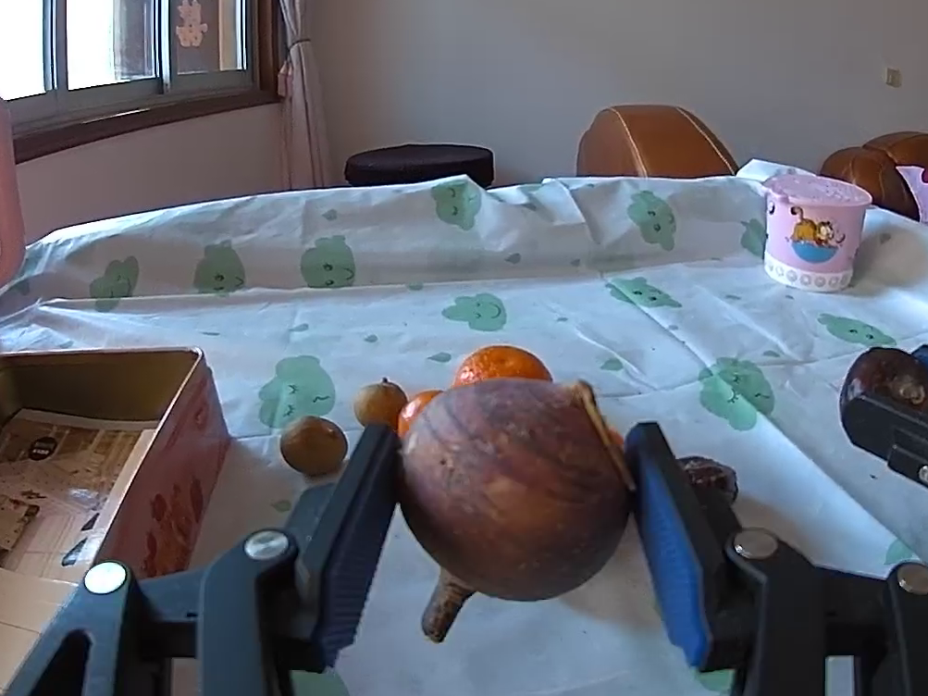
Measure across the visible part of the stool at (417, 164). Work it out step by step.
Real size ~ 56.8 cm
Edges: (345, 164), (493, 165)
Apparent size = sqrt((493 - 345)**2 + (165 - 164)**2) = 148 px
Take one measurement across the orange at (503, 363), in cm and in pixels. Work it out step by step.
Real size ~ 3.8 cm
Edges: (460, 366), (541, 362)
Apparent size = sqrt((541 - 460)**2 + (366 - 362)**2) = 81 px
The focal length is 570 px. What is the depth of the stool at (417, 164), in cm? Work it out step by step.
Depth = focal length * real size / apparent size = 570 * 56.8 / 148 = 218.8 cm
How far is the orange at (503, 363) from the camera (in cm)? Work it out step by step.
Depth = focal length * real size / apparent size = 570 * 3.8 / 81 = 26.7 cm
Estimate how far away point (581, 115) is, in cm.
244.4
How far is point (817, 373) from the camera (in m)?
0.305
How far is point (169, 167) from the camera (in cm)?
149.9
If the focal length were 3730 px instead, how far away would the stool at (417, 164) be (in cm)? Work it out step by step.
Depth = focal length * real size / apparent size = 3730 * 56.8 / 148 = 1431.5 cm
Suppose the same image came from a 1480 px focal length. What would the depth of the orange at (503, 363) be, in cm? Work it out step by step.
Depth = focal length * real size / apparent size = 1480 * 3.8 / 81 = 69.4 cm
